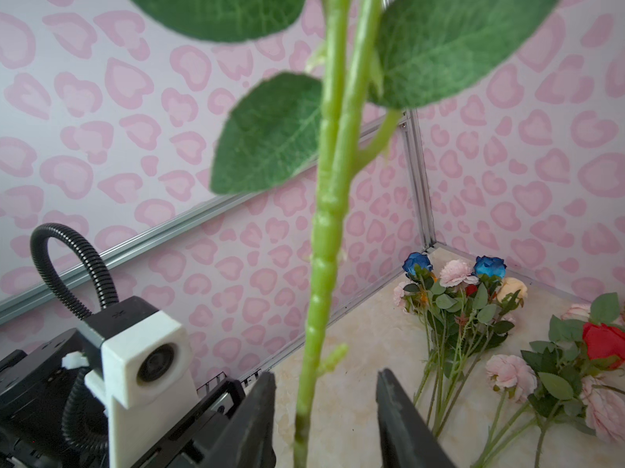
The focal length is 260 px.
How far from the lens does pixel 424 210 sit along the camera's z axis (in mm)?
813

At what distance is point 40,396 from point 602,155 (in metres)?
0.716

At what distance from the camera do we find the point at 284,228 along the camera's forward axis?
678 millimetres

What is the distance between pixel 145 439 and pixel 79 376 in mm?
57

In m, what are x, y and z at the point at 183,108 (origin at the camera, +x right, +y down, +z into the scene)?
(-0.252, -0.231, 0.529)

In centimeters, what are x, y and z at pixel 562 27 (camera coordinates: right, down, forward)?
(38.5, -29.9, 38.7)

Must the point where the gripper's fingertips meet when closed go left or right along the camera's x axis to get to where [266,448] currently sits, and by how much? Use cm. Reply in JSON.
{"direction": "left", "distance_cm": 1.8}

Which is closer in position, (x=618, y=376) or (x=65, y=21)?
(x=618, y=376)

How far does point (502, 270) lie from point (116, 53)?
31.85 inches

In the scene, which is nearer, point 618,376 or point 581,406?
point 581,406

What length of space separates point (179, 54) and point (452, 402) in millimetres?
770

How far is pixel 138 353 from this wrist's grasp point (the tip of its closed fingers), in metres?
0.088

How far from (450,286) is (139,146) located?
2.207 feet

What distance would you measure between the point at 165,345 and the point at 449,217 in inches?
31.15

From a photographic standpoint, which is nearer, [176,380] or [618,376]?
[176,380]

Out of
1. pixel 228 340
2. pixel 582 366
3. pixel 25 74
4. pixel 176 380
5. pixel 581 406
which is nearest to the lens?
pixel 176 380

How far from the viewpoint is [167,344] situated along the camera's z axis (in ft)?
0.453

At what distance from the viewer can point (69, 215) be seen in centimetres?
50.5

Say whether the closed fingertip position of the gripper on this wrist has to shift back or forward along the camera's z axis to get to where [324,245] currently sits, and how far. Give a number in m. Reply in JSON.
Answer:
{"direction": "back", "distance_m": 0.032}

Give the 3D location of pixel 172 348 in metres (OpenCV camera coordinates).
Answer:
(-0.073, 0.057, 0.141)

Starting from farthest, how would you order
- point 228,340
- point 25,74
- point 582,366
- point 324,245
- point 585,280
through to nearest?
point 228,340
point 585,280
point 25,74
point 582,366
point 324,245

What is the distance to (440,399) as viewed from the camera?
45.0 centimetres

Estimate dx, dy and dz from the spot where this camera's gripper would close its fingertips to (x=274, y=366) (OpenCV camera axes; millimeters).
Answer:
(-96, 260, 566)

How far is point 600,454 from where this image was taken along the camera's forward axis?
33.1 cm

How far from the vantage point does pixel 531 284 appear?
57.5 centimetres

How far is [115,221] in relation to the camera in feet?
1.751

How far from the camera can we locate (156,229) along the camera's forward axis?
1.768 ft
